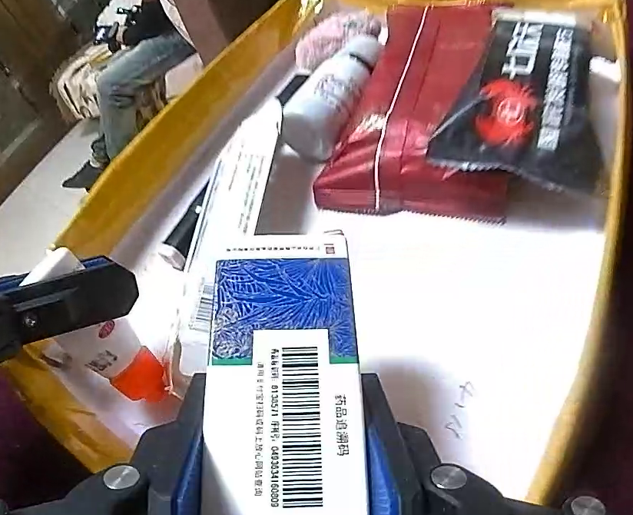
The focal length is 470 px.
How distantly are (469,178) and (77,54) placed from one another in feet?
8.629

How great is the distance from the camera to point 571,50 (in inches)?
6.70

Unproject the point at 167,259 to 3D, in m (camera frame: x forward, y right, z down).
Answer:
(0.225, -0.072, 0.001)

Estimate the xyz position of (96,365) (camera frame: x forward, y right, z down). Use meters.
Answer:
(0.156, -0.079, 0.039)

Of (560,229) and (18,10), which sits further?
(18,10)

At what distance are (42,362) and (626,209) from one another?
0.802 ft

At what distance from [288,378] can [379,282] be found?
3.69 inches

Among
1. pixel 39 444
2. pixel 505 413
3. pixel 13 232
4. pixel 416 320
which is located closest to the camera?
pixel 505 413

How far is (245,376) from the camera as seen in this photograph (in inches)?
4.01

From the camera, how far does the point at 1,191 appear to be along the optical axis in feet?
7.796

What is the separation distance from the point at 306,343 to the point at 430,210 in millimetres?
112

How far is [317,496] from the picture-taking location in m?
0.086

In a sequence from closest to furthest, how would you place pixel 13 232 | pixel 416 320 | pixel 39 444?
pixel 416 320, pixel 39 444, pixel 13 232

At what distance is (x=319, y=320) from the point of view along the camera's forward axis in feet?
0.364

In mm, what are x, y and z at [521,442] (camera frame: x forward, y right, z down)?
(133, 66, 58)

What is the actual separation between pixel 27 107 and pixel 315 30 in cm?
281.4

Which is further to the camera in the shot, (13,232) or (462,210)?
(13,232)

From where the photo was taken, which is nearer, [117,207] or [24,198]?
[117,207]

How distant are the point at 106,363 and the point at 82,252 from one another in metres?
0.082

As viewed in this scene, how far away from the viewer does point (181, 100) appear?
0.250 metres

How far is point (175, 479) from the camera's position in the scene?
7.4 centimetres

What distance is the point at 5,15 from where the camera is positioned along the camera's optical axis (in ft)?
6.776

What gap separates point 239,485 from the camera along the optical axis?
8.7 centimetres
